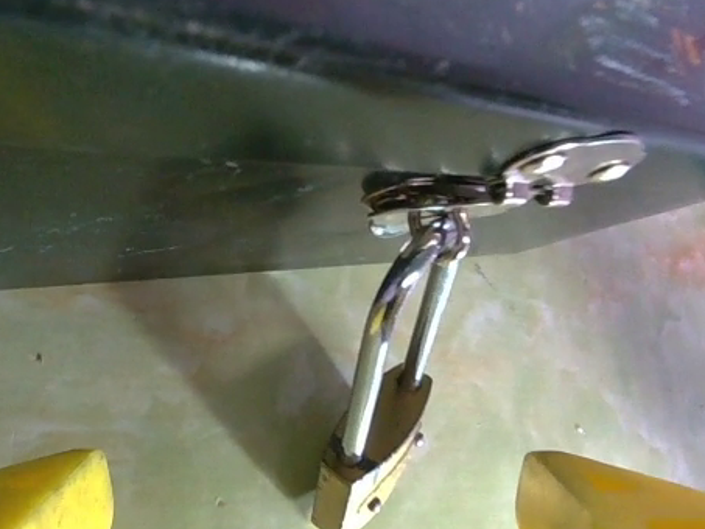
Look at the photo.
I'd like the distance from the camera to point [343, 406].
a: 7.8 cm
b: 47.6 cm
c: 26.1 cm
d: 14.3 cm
d: 14.3 cm
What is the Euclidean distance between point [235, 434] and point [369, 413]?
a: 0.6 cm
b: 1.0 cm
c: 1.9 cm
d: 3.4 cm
d: 3.4 cm
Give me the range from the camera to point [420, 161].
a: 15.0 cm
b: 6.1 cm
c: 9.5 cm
b: 6.1 cm
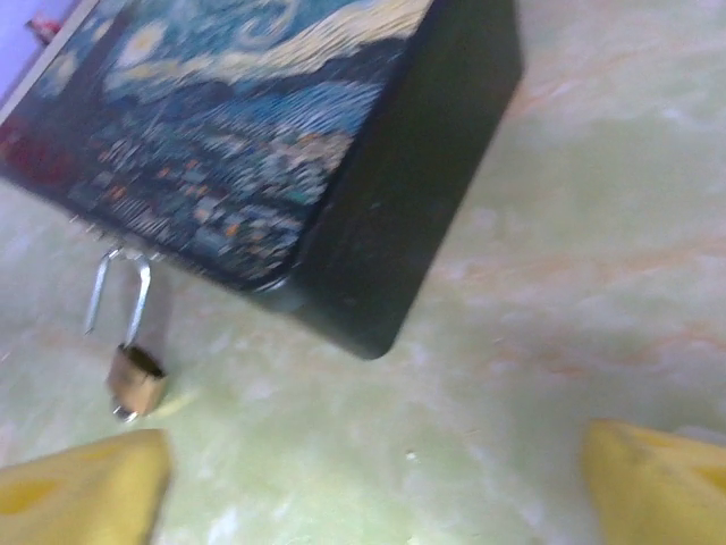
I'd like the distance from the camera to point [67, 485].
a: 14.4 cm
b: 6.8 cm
b: 6.8 cm
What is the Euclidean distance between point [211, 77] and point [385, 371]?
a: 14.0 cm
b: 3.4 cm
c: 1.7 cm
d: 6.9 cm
a: 14.0 cm
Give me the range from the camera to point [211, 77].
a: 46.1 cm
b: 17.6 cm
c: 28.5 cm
b: 17.6 cm
